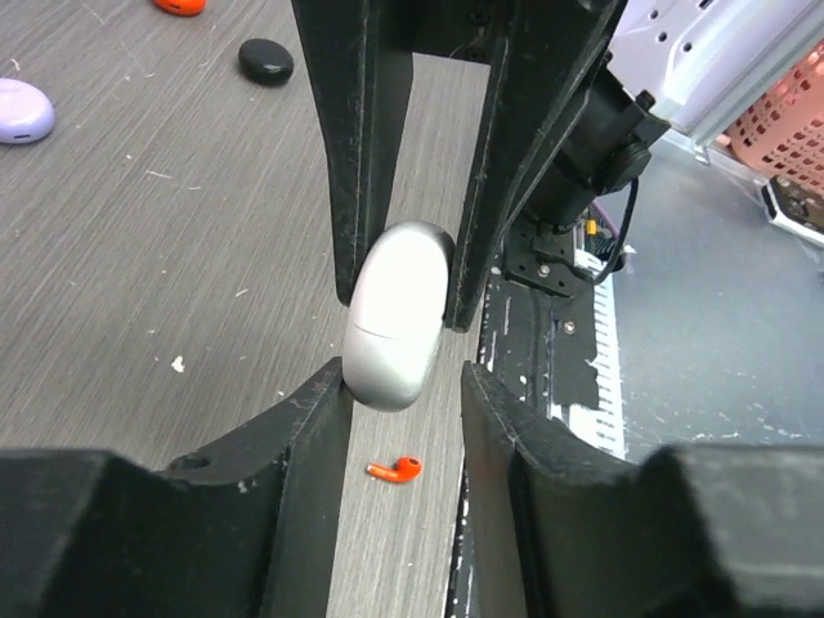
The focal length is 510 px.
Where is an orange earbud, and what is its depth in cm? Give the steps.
Location: (394, 470)
Edges: (373, 477), (422, 465)
Span in the image = sqrt((422 - 373)**2 + (477 - 465)**2) = 50 px
Actual span ~ 3.1 cm
Depth = focal length * actual span / span in the image = 510 * 3.1 / 50 = 31.6 cm
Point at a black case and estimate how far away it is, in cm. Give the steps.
Location: (265, 61)
Edges: (238, 63), (292, 63)
Span in the image = 292 - 238 = 54 px
Actual span ~ 4.7 cm
Depth = focal length * actual span / span in the image = 510 * 4.7 / 54 = 44.4 cm
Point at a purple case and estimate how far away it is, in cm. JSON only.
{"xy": [19, 110], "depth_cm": 32.9}
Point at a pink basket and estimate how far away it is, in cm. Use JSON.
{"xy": [788, 129], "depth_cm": 67.5}
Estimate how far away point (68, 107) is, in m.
0.368
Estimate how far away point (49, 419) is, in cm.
26.3
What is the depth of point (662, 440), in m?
0.405
